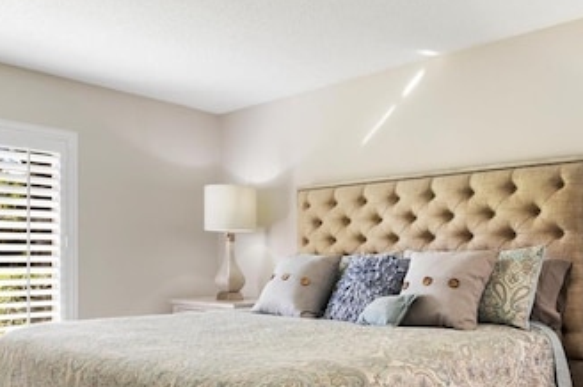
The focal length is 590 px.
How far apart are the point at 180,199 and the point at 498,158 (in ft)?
8.34

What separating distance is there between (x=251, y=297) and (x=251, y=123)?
54.4 inches

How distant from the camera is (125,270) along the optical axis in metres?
4.32

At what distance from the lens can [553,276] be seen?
270 cm

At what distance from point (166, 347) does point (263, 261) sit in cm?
257

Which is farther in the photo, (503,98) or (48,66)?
(48,66)

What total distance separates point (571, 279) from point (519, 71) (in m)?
1.16

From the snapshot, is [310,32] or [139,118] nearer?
[310,32]

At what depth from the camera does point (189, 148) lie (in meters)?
4.83

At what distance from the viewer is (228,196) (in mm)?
4271

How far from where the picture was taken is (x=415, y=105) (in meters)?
3.64

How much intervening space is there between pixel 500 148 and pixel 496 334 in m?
1.30

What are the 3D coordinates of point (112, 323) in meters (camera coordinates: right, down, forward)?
(-0.79, 0.58, 2.60)

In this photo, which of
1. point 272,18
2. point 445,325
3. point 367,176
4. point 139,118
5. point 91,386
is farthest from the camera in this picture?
point 139,118

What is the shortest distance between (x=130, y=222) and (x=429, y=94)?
2316mm

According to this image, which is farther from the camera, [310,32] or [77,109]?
[77,109]

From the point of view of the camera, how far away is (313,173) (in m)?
4.21

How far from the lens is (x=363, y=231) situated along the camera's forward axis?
364 centimetres

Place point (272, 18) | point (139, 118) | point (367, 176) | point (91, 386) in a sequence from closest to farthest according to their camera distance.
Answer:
point (91, 386) < point (272, 18) < point (367, 176) < point (139, 118)

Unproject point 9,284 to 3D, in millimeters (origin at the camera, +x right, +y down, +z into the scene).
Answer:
(-1746, 581, 3725)

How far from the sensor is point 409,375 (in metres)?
1.64

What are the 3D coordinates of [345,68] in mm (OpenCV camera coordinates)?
(354, -786, 3817)

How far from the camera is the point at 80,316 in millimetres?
4045
